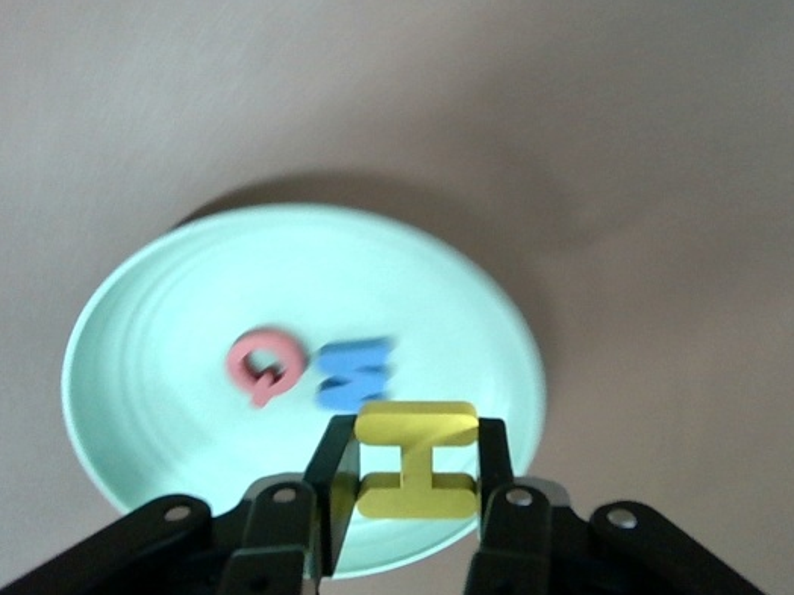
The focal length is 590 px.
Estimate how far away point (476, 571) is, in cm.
8.8
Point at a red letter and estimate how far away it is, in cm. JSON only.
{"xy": [264, 364], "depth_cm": 26.1}
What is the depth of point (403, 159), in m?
0.233
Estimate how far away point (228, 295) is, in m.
0.245
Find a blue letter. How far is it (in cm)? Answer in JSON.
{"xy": [359, 373], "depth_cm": 26.2}
